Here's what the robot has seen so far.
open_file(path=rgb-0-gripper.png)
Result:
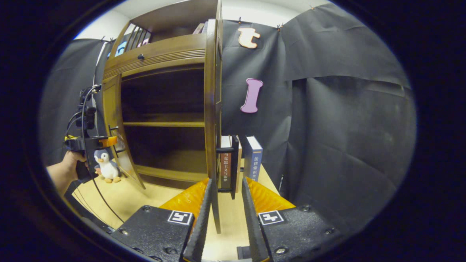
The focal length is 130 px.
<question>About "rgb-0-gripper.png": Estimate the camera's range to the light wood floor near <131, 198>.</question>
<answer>15.1 inches</answer>
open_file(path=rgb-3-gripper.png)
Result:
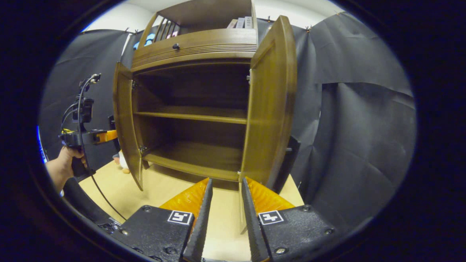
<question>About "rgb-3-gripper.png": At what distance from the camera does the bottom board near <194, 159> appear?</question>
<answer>24.7 inches</answer>
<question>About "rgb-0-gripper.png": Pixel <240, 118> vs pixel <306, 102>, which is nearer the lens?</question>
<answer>pixel <306, 102></answer>
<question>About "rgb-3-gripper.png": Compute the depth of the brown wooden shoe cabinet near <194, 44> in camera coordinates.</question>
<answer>12.9 inches</answer>
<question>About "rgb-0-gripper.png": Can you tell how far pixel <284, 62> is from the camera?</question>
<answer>36.8 inches</answer>
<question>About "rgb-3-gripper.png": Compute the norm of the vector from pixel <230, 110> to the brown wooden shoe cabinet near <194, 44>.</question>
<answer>14.3 inches</answer>
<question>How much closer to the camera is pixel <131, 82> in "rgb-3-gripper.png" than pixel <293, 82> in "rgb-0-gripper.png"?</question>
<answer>20.2 inches</answer>
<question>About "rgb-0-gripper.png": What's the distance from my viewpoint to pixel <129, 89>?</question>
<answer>20.5 inches</answer>
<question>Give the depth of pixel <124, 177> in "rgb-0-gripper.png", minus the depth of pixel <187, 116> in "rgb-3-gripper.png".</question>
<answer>3.5 inches</answer>
